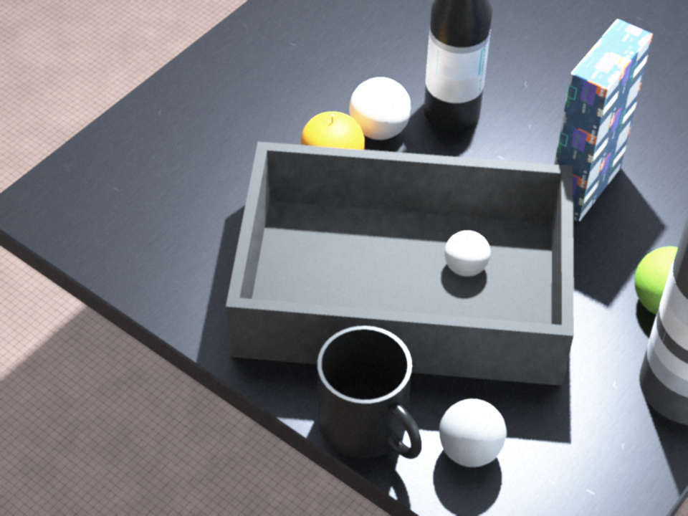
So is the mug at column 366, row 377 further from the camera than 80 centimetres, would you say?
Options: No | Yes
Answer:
Yes
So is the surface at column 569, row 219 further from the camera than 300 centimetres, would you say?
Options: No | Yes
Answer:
No
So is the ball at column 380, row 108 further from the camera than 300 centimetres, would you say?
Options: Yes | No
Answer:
No
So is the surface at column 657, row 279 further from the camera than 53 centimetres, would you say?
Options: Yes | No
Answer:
Yes
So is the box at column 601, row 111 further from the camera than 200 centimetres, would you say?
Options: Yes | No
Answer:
No
